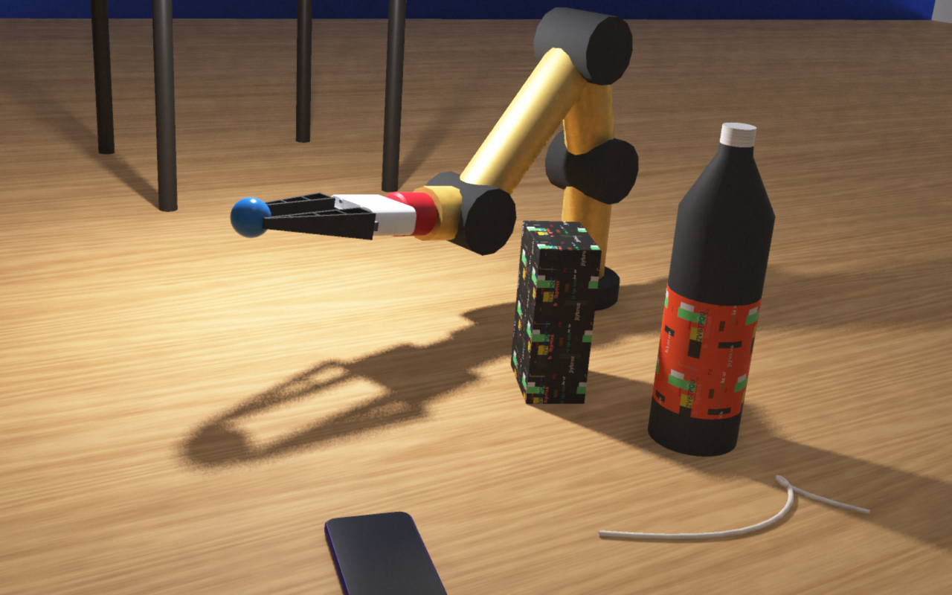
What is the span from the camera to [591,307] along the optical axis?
110.4cm

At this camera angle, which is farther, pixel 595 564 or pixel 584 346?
pixel 584 346

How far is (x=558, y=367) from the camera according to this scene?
112.4 cm

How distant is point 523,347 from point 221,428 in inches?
12.55

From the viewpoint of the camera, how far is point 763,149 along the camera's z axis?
2.402 metres

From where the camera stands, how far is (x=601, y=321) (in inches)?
53.83

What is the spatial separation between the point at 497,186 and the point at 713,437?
39.7 cm

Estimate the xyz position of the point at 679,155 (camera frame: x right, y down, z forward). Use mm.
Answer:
(425, -297, 2294)

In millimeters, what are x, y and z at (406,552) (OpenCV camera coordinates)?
(-54, 198, 854)

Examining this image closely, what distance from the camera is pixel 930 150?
2521 mm

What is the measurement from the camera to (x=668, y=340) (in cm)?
103.9

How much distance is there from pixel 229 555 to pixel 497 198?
1.828 ft

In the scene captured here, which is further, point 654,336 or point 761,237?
point 654,336

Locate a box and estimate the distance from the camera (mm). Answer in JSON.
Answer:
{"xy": [555, 312], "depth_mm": 1101}

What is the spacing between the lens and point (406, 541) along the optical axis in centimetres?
86.9

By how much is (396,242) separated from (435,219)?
39.2 cm

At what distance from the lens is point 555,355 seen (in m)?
1.118

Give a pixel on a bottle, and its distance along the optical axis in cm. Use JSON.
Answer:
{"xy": [712, 302], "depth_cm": 99.8}

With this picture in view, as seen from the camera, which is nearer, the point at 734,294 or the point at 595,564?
the point at 595,564
